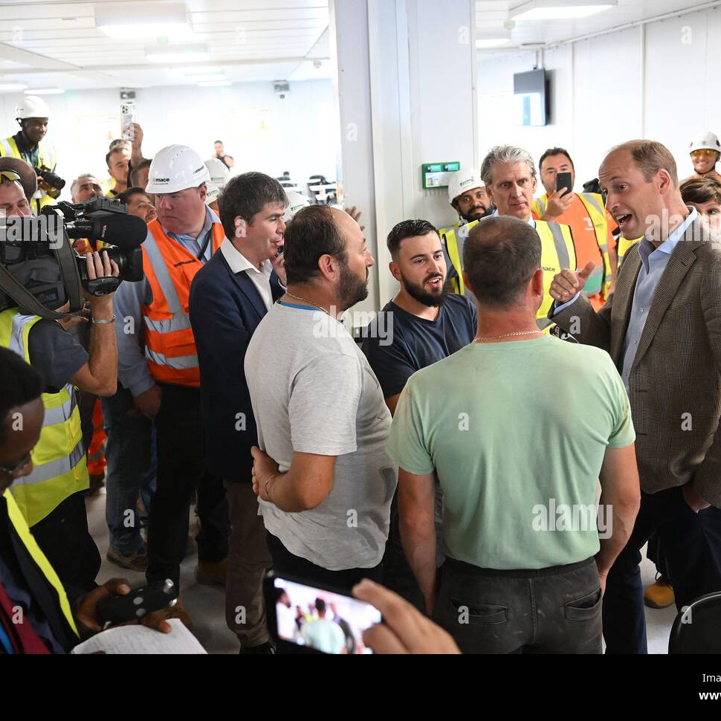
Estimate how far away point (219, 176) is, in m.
5.465
